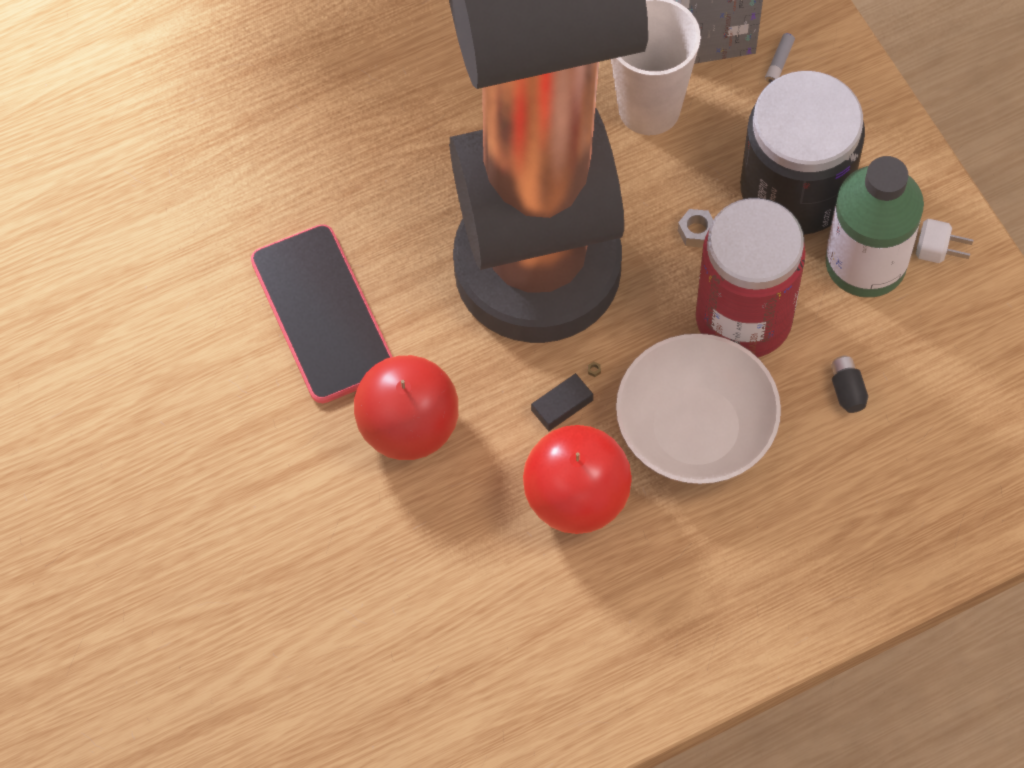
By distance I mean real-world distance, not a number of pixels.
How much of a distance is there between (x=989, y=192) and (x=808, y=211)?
1.08 metres

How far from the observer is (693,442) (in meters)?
1.80

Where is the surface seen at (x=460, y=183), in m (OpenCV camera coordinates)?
(-0.037, -0.145, 1.746)

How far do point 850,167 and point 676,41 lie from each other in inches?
7.02

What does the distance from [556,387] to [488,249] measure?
0.475ft

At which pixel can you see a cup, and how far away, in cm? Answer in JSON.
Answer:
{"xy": [661, 90], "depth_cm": 184.4}

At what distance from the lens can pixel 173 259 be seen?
1.88 m

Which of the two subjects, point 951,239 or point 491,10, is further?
point 951,239

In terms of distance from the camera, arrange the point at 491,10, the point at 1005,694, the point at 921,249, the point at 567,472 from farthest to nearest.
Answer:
1. the point at 1005,694
2. the point at 921,249
3. the point at 567,472
4. the point at 491,10

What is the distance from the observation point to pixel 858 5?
2.97m

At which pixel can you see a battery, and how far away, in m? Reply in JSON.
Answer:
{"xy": [780, 57], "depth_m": 1.935}

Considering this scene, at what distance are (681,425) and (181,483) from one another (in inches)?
14.78

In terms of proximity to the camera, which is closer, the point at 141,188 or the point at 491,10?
the point at 491,10

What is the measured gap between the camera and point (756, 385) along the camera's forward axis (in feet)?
5.91

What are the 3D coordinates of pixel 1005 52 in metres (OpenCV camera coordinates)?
(0.600, -0.403, 2.940)

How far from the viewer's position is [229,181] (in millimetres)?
1908

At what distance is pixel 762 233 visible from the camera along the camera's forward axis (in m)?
1.73

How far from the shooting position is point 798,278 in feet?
5.73

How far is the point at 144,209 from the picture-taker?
6.231 feet
